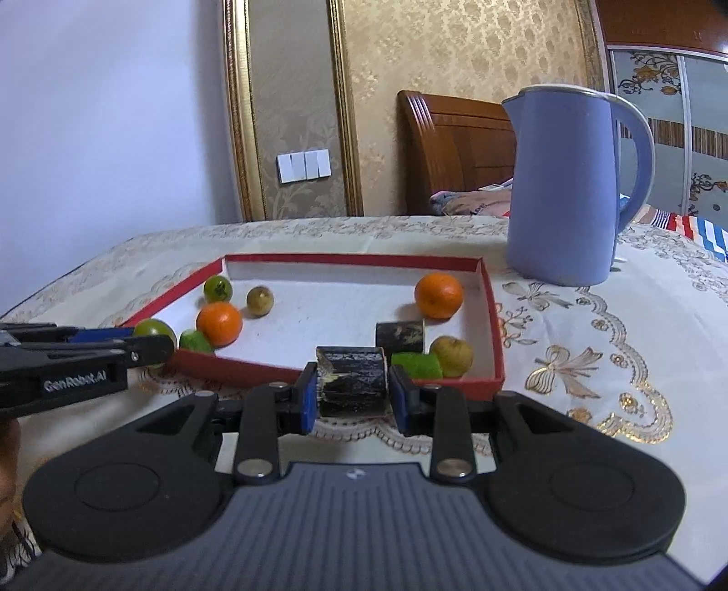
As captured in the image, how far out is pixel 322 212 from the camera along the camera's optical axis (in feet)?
3.639

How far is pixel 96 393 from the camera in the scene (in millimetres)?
112

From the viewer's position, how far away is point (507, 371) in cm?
22.9

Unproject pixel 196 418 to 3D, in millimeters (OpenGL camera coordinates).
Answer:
(-39, -32, -72)

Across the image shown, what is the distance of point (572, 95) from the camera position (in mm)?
265

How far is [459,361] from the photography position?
0.214 metres

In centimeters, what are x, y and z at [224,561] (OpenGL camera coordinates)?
(-1.8, -3.8, -3.3)

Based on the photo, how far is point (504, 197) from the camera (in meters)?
1.115

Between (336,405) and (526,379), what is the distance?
0.160m

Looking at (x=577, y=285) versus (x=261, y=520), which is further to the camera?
(x=577, y=285)

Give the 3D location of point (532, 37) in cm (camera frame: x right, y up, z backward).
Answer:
(107.5, 151.0, -141.2)

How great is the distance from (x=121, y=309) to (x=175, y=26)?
963 mm

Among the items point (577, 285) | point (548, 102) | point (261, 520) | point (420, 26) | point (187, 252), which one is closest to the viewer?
point (261, 520)

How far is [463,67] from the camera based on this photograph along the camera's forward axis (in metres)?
1.257

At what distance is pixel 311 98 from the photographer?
3.145ft

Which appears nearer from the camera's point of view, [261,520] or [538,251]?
[261,520]

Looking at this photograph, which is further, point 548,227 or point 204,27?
point 204,27

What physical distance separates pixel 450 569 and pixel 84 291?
0.641 m

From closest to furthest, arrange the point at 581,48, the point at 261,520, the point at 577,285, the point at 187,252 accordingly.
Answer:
the point at 261,520, the point at 577,285, the point at 187,252, the point at 581,48

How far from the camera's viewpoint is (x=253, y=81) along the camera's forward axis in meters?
0.852

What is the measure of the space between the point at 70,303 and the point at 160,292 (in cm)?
19.7

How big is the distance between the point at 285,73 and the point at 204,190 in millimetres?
449

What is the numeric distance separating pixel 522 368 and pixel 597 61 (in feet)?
10.137
